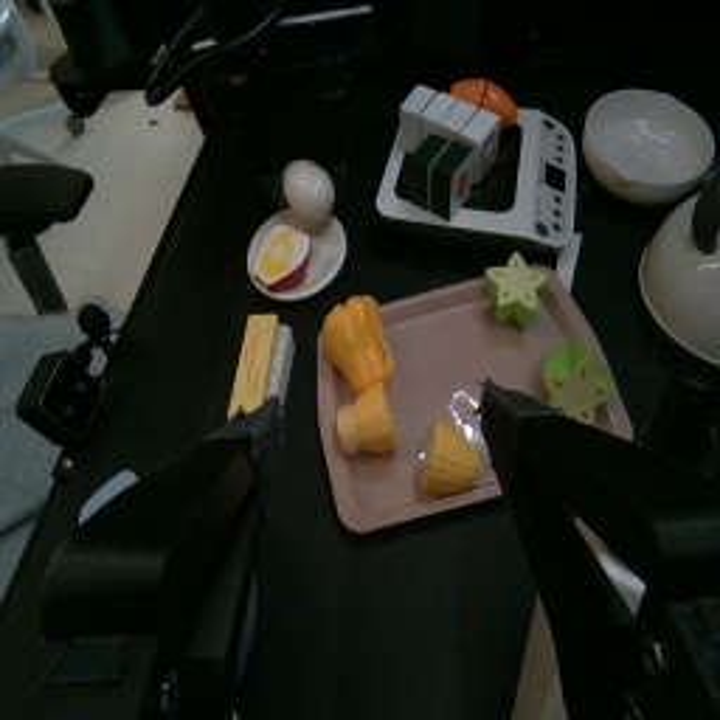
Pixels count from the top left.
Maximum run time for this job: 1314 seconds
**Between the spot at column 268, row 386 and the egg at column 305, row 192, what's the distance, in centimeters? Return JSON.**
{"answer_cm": 15.5}

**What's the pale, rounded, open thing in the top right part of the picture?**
A white bowl

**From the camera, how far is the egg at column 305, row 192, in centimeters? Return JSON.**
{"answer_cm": 44.4}

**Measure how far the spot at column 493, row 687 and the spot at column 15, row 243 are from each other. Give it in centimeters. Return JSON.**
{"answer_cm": 73.9}

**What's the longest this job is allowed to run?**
1314 seconds

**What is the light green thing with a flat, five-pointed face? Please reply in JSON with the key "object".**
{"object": "toy star fruit piece"}

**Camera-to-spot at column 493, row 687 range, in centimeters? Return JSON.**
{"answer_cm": 28.2}

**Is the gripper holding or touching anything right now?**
The gripper's jaws are open and don't appear to be holding anything.

